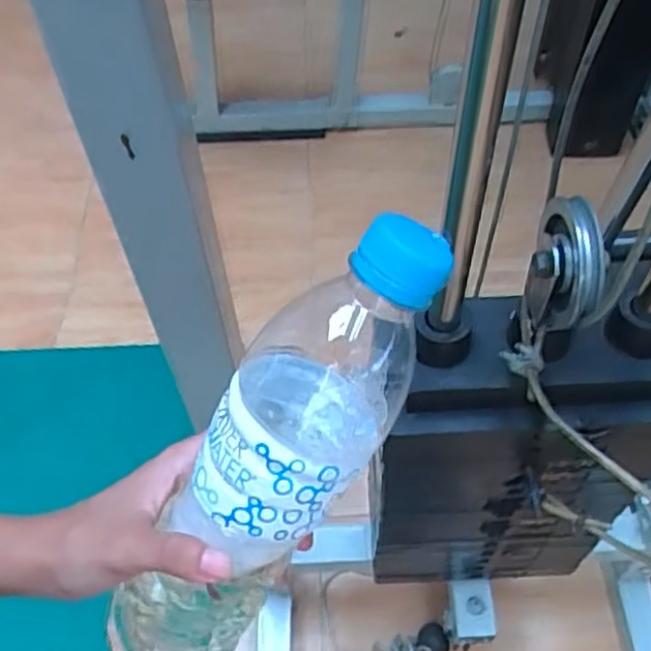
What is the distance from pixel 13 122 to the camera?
64.25 inches

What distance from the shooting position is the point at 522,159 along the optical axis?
155.5 cm

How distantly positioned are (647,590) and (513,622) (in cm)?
20.0

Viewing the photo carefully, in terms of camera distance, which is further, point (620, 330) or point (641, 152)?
point (641, 152)

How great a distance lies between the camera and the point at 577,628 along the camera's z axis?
1.08m

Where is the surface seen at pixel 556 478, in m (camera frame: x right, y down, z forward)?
(0.211, 0.139, 0.662)

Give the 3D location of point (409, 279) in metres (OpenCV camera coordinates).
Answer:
(0.028, -0.016, 0.243)

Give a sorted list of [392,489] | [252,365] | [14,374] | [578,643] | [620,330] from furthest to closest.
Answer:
[14,374] → [578,643] → [392,489] → [620,330] → [252,365]

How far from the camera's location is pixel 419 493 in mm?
690

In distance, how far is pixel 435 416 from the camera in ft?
1.91

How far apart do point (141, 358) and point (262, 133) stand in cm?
60.8

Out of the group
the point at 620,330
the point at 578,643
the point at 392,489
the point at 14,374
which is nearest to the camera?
the point at 620,330

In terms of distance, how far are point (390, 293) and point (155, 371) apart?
47.34 inches

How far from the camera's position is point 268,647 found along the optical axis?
106.9 centimetres

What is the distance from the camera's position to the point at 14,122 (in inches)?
64.24

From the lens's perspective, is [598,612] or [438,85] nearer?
[598,612]

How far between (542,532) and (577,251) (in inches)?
16.10

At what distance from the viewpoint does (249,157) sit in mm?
1666

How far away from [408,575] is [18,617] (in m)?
0.59

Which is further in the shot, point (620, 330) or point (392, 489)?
point (392, 489)

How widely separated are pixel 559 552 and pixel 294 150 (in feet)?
3.67

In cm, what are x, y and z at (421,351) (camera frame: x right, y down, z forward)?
(7.3, 2.0, 55.5)

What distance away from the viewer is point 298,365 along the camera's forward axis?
31.3 centimetres
